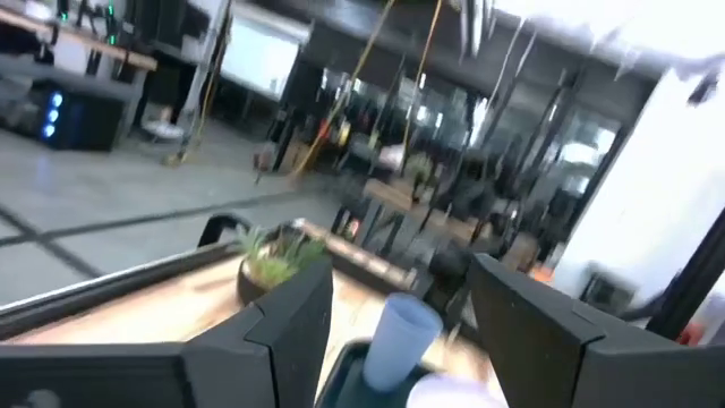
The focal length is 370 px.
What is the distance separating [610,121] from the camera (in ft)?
10.423

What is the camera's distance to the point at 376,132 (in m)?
3.590

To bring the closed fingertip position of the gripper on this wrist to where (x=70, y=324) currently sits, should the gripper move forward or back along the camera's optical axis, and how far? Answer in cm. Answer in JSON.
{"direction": "forward", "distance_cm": 26.8}

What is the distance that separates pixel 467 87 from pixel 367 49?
1.004 metres

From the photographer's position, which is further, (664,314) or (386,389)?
(664,314)

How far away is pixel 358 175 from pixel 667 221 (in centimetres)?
276.5

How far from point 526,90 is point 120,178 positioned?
3293mm

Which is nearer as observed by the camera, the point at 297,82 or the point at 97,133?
the point at 97,133

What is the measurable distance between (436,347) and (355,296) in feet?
0.571

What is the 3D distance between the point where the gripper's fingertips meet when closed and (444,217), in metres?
0.522

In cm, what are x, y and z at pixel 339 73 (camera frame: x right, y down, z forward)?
(-25.5, -129.8, 353.6)

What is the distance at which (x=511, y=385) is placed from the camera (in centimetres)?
8.1

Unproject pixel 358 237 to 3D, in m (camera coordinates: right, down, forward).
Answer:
(-0.041, 0.171, 2.116)

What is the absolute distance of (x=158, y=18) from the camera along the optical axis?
2818mm

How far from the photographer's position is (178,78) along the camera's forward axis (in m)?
3.245

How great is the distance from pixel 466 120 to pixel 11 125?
3406 mm

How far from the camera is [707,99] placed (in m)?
2.940

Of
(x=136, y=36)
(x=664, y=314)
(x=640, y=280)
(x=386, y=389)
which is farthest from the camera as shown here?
(x=640, y=280)

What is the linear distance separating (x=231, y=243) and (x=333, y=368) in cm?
31.4

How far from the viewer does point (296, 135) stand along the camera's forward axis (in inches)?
144.36

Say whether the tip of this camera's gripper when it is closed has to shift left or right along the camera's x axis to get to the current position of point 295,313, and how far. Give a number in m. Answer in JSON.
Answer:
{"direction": "left", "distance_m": 0.023}

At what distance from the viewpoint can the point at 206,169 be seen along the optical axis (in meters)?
3.281

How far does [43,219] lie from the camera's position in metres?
1.678

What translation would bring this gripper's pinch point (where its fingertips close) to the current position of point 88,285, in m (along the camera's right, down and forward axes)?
(-0.324, 0.069, 0.302)

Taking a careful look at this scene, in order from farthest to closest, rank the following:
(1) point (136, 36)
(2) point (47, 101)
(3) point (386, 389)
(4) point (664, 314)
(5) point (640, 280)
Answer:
(5) point (640, 280)
(1) point (136, 36)
(2) point (47, 101)
(4) point (664, 314)
(3) point (386, 389)

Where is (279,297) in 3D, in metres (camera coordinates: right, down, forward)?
(-0.018, 0.019, 0.077)

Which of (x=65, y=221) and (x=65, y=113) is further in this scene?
(x=65, y=113)
